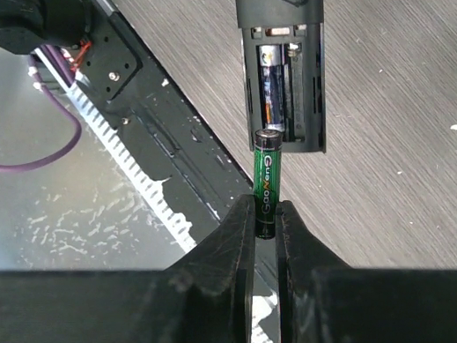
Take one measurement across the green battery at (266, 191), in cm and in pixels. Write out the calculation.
True size ≈ 3.9 cm
Edges: (266, 238), (268, 129)
Apparent size = sqrt((268 - 266)^2 + (238 - 129)^2) = 109 px
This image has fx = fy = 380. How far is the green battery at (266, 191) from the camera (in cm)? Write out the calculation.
Distance from the camera = focal length * true size / apparent size = 380 * 3.9 / 109 = 13.6 cm
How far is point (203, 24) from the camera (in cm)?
39.5
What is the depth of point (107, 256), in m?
0.510
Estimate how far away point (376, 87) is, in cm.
34.7
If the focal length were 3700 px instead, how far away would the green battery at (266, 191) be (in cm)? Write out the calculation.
Distance from the camera = focal length * true size / apparent size = 3700 * 3.9 / 109 = 132.4 cm
